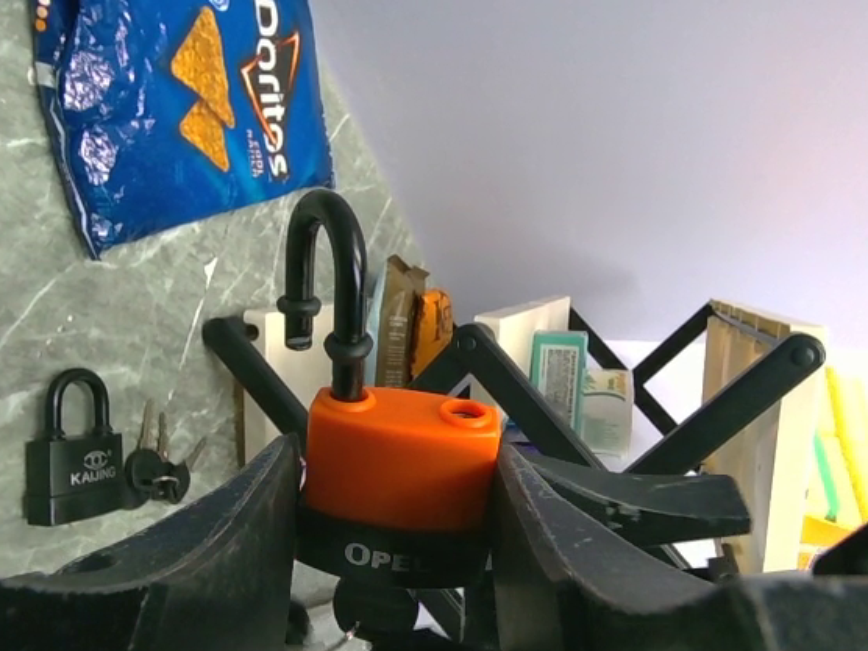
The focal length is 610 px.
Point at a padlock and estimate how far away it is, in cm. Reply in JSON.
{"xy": [75, 483], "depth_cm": 34.8}
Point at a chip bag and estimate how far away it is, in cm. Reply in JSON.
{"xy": [183, 110], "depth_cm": 39.3}
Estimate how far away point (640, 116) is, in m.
0.636
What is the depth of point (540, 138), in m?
0.686
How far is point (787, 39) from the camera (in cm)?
53.0
